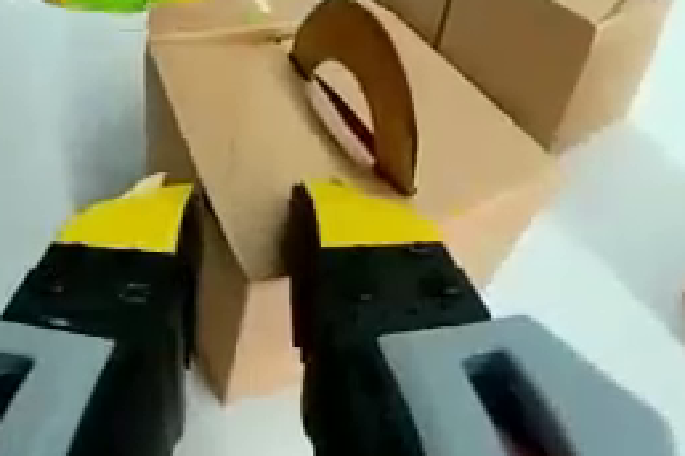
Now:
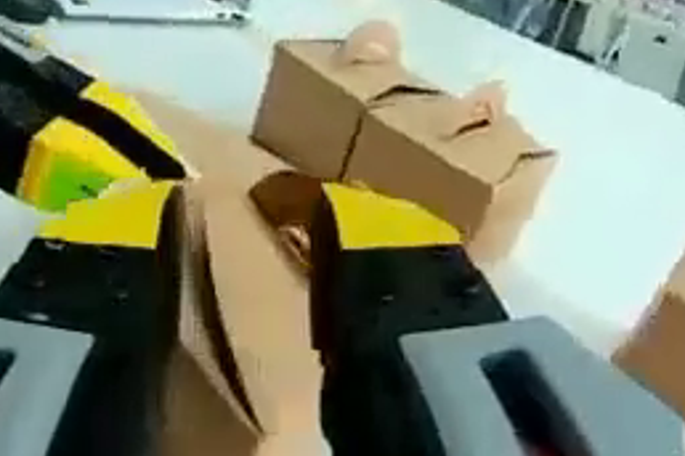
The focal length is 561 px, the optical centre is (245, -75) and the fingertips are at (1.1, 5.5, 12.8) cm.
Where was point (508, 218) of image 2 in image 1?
[623, 74]
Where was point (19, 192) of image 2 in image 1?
out of view
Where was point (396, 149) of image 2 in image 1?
out of view
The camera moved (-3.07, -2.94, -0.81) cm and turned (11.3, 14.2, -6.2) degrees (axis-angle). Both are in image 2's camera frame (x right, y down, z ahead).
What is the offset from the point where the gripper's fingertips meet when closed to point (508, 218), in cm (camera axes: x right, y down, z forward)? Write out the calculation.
In image 1: (623, 74)
Lens distortion: too large to triangulate
Depth by eye ≈ 26.9 cm
Right of the camera ≈ 15.3 cm
Down from the camera ≈ 17.2 cm
Offset = (right, down, depth) - fingertips = (15.3, 17.2, 26.9) - (1.1, 5.5, 12.8) = (14.2, 11.7, 14.1) cm
Would closing now pinch that exact spot? no
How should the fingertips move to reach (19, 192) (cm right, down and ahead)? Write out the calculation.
In image 1: out of view, so can't triangulate
Depth by eye ≈ 15.3 cm
Right of the camera ≈ -7.2 cm
Down from the camera ≈ 8.5 cm
Offset = (right, down, depth) - fingertips = (-7.2, 8.5, 15.3) - (1.1, 5.5, 12.8) = (-8.3, 3.0, 2.5) cm
Would closing now pinch that exact spot? no
